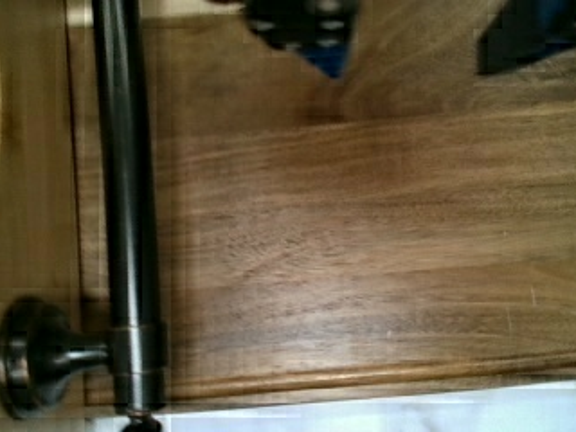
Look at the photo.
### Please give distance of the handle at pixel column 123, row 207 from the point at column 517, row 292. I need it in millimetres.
206 millimeters

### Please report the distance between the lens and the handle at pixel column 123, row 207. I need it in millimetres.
242 millimeters

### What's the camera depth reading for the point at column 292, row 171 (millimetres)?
311 millimeters

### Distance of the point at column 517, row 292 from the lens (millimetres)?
296 millimeters

